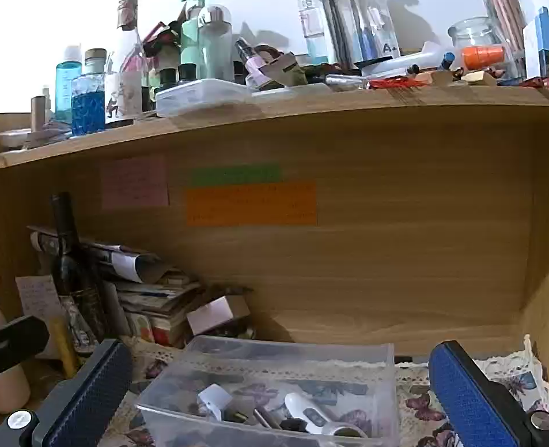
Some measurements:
Prompt: what is distance of pixel <39, 154> to the camera
Response: 353 mm

Prompt: Estimate depth: pixel <436, 164>.
Response: 441 mm

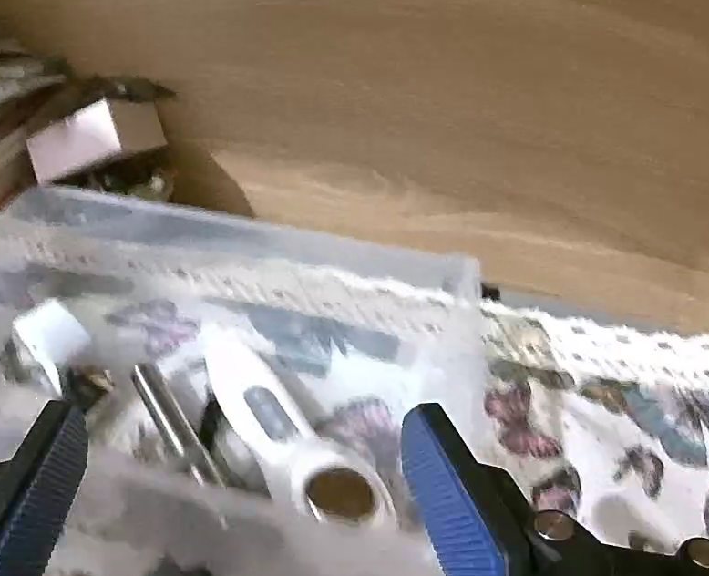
Prompt: what is distance of pixel <96, 282> to the camera
Response: 336 mm

Prompt: Estimate depth: pixel <228, 110>.
Response: 374 mm

